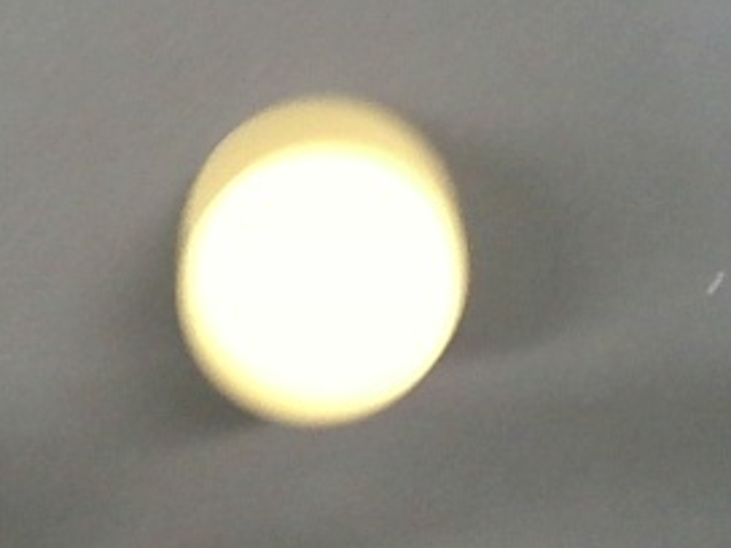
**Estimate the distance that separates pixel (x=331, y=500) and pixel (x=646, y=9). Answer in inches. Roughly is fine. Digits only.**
6

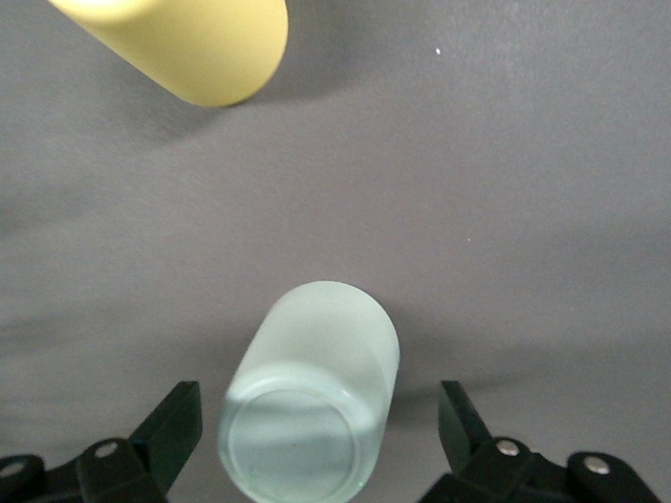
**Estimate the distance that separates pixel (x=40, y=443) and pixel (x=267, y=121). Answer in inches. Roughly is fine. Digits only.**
9

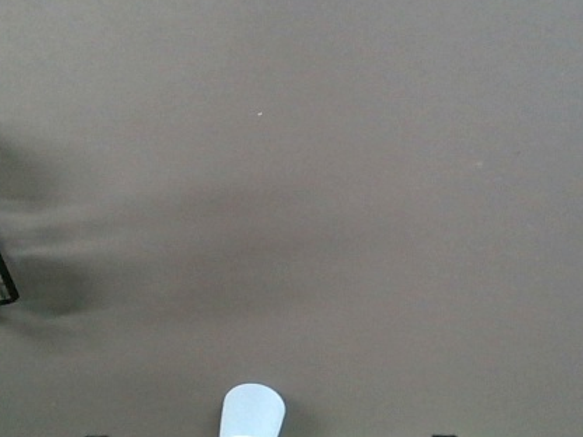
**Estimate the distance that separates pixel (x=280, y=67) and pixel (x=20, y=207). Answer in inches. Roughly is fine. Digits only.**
12

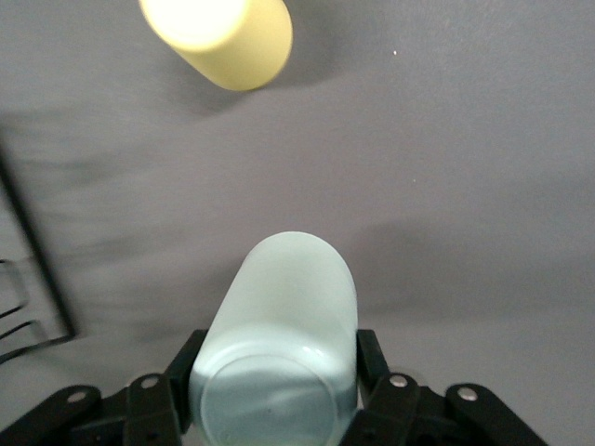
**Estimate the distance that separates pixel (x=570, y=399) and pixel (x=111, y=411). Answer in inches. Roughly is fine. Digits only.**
14

